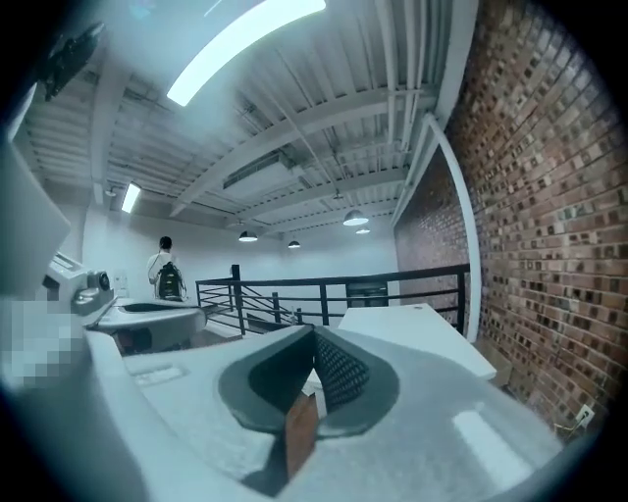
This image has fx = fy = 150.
Q1. What depth would a depth sensor at the camera report for the surface at column 195, row 221? Roughly is fine.
A1. Depth: 3.6m.

Q2. What depth would a depth sensor at the camera report for the surface at column 429, row 260? Roughly is fine.
A2. Estimated at 2.3m.

Q3. Can you tell me whether the surface at column 369, row 123 or the surface at column 416, row 228 is closer to the camera?
A3. Going with the surface at column 369, row 123.

Q4. In terms of distance to the camera, which is greater: the surface at column 389, row 226 or the surface at column 183, row 229?
A4. Farther: the surface at column 389, row 226

Q5. Compute the depth of the surface at column 370, row 164 in camera coordinates. Roughly is fine.
A5. It's about 2.7m away.

Q6. What is the Euclidean distance between the surface at column 429, row 260 and the surface at column 416, row 228? Roughly is fine.
A6. roughly 0.9m

